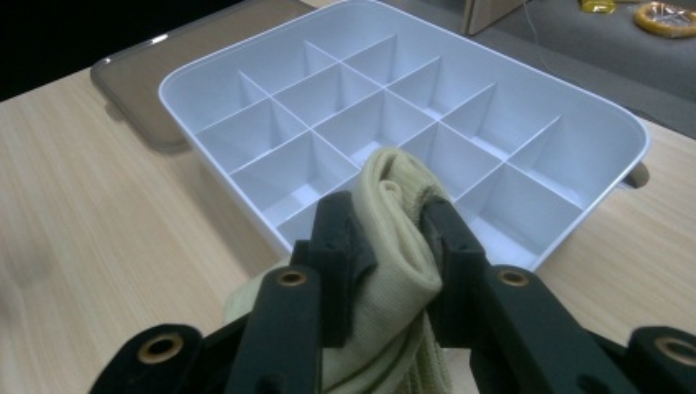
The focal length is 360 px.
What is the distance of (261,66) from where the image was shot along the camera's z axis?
35.0cm

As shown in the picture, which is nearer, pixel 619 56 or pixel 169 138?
pixel 169 138

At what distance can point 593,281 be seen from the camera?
9.85 inches

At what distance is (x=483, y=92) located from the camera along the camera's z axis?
30.1cm

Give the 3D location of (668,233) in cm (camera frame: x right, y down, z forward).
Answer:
(24.5, 2.8, 26.9)

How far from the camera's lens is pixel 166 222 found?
0.998 feet

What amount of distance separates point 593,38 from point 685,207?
1492 millimetres

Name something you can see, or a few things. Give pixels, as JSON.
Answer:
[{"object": "pale yellow-green cloth", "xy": [398, 238]}]

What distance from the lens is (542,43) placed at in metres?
1.421

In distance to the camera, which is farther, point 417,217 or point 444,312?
point 417,217

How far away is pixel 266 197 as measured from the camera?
29.3 centimetres

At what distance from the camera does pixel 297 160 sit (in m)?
0.292

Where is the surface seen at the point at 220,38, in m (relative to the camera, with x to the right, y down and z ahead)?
(-0.173, -0.217, 0.487)

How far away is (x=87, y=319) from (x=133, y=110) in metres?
0.240

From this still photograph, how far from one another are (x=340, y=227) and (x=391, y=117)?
25.3 centimetres

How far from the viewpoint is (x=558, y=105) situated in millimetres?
274

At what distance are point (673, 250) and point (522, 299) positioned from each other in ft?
0.948

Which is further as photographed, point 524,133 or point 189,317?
point 524,133
